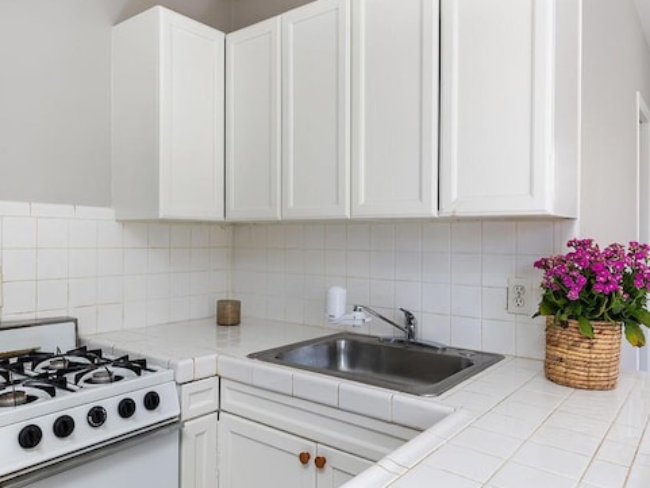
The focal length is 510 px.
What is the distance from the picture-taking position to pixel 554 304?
147 centimetres

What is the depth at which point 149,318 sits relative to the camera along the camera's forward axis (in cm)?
228

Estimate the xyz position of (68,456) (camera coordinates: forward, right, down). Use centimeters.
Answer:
(136, -69, 56)

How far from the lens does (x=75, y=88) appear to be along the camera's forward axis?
2.00 meters

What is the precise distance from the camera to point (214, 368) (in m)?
1.77

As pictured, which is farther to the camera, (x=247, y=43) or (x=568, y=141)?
(x=247, y=43)

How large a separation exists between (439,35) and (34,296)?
171cm

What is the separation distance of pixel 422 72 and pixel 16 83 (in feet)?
4.79

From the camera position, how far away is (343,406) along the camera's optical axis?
57.7 inches

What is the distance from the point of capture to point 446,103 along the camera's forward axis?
5.21 feet

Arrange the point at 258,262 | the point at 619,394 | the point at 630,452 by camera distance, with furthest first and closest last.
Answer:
the point at 258,262, the point at 619,394, the point at 630,452

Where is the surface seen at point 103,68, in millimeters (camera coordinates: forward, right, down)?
(2095, -934, -740)

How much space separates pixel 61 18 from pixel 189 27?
0.49 metres

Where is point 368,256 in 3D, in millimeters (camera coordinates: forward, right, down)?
(2193, 184, 51)

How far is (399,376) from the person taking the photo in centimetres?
198

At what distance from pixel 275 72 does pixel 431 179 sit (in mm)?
822

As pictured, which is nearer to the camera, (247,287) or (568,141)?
(568,141)

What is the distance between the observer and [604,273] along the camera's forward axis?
135 cm

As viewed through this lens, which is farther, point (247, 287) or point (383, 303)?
point (247, 287)

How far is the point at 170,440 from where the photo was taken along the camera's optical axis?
65.4 inches

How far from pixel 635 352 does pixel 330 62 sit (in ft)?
6.83

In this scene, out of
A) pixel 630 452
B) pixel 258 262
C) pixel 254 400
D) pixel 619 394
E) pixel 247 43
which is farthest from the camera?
pixel 258 262

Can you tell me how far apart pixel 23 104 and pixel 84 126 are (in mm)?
240
